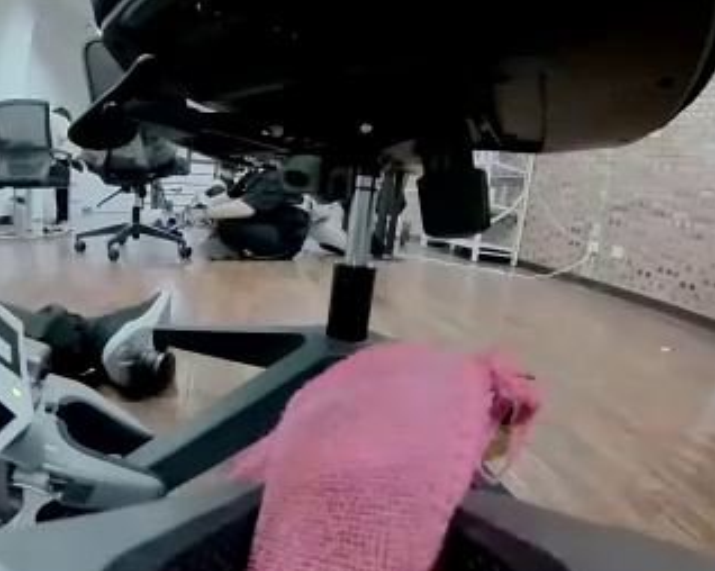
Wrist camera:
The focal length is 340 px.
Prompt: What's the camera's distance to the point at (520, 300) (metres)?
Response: about 1.708 m

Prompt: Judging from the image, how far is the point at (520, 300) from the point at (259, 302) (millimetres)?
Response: about 1335 mm

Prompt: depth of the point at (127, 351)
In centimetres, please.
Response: about 49.8 cm

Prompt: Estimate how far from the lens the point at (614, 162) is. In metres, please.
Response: about 2.480 m

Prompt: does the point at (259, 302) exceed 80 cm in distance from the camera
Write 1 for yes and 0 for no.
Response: 1

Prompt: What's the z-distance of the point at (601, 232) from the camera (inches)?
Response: about 103.0 in

